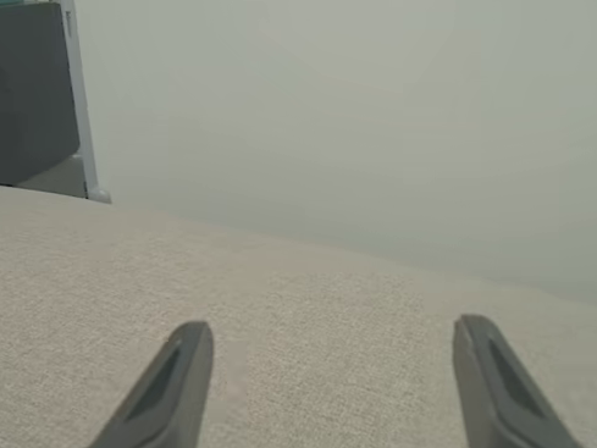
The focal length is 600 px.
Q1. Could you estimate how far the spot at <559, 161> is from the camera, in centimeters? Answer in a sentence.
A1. It's roughly 68.1 cm from the lens.

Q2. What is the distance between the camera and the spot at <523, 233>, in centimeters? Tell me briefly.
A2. About 72.2 cm.

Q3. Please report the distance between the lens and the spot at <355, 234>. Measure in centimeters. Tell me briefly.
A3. 81.3 cm from the camera.

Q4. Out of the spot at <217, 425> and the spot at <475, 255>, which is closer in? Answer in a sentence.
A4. That would be the spot at <217, 425>.

